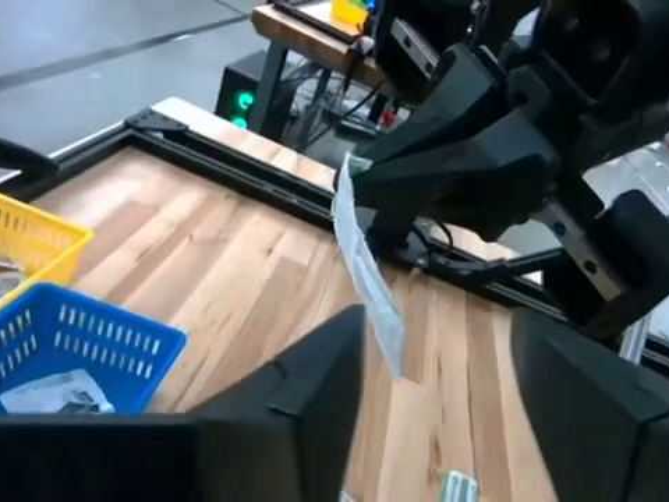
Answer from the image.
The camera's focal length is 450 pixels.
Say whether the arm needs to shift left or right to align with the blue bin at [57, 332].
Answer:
left
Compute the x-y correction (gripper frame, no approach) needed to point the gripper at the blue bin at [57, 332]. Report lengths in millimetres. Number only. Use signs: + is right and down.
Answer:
-271, 116
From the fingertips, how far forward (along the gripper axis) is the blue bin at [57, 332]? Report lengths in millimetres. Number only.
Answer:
201
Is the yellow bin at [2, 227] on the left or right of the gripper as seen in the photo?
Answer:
left
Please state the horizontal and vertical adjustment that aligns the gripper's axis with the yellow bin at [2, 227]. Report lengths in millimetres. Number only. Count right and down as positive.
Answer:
-347, 52
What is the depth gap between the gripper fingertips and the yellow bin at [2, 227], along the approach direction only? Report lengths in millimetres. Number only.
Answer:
263
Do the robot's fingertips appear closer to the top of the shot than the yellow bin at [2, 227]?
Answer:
no
